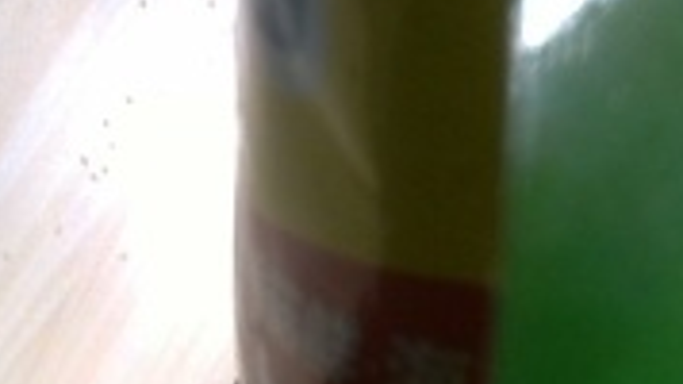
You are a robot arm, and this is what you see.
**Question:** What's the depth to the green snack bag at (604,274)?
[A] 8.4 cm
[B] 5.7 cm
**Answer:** [B] 5.7 cm

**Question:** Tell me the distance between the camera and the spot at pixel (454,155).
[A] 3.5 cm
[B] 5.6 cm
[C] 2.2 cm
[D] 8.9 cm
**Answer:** [B] 5.6 cm

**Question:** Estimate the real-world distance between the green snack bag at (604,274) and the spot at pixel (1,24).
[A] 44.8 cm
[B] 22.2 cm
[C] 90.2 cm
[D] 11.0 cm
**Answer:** [B] 22.2 cm

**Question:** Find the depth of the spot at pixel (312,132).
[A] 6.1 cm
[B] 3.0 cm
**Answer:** [A] 6.1 cm

